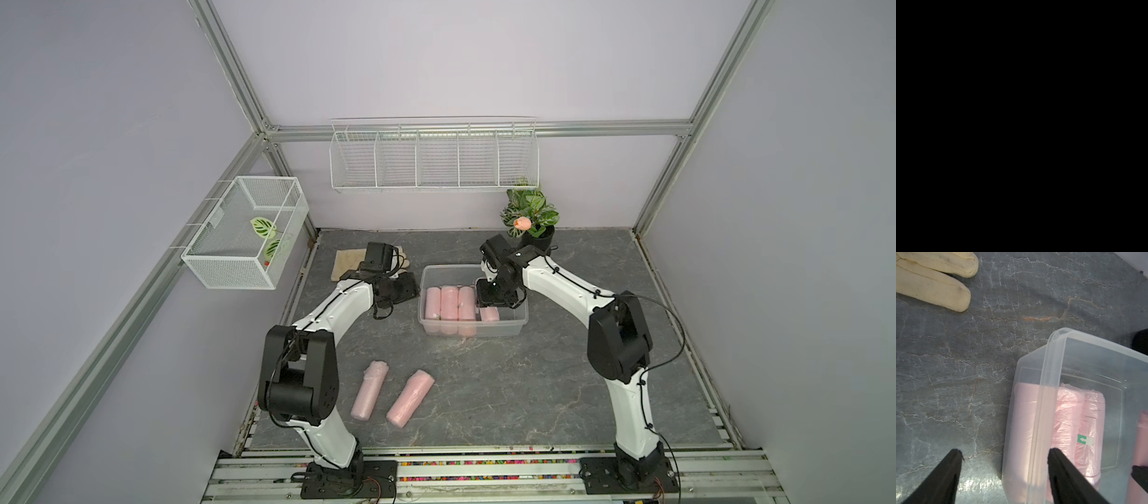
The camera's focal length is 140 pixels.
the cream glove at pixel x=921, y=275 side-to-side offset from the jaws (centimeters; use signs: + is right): -8.8
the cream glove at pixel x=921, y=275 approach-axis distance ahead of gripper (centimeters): 12.2
